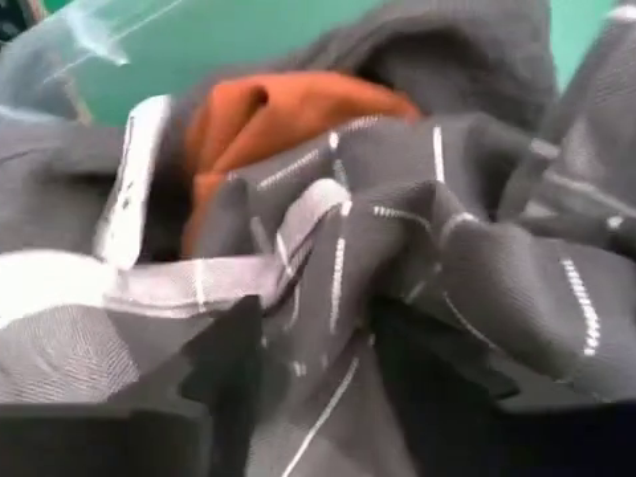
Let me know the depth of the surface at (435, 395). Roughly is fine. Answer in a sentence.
The camera sees the surface at (435, 395) at a depth of 8 cm.
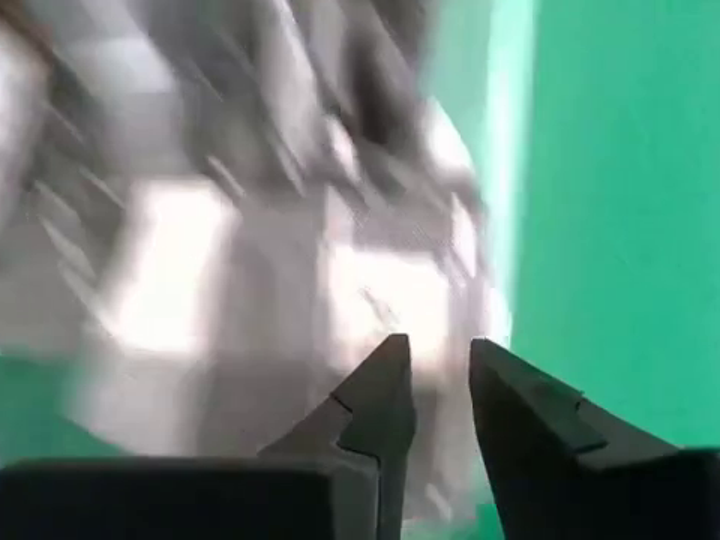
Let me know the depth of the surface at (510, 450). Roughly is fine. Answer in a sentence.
The camera sees the surface at (510, 450) at a depth of 7 cm.
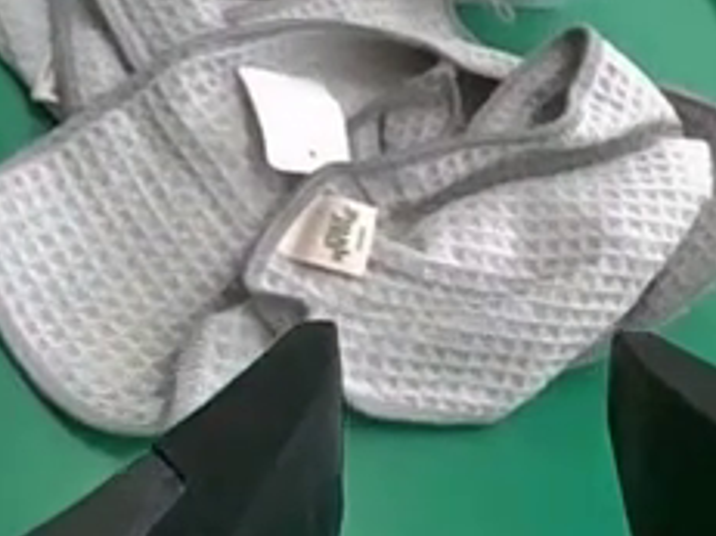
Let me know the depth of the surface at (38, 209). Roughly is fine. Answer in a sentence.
The camera sees the surface at (38, 209) at a depth of 33 cm.
